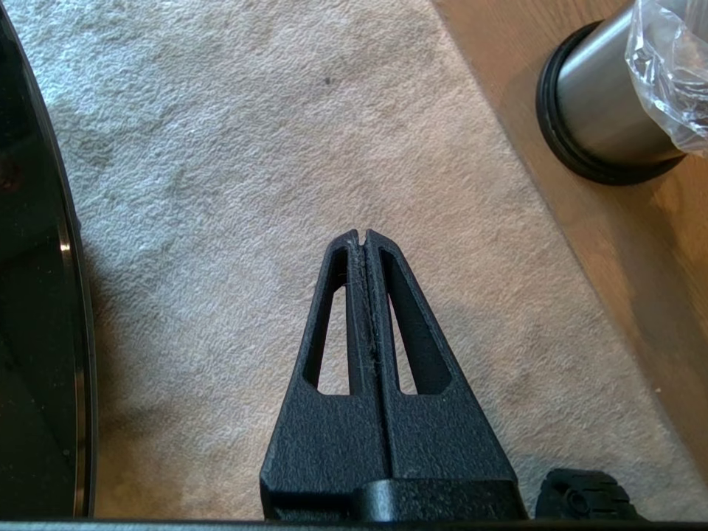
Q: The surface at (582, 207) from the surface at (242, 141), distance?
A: 48.0 cm
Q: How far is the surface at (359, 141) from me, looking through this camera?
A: 66.9 cm
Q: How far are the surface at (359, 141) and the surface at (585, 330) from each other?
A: 40.3 cm
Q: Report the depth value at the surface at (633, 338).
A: 68.9 cm
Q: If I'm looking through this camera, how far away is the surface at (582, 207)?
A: 69.4 cm
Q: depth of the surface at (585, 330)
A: 68.3 cm
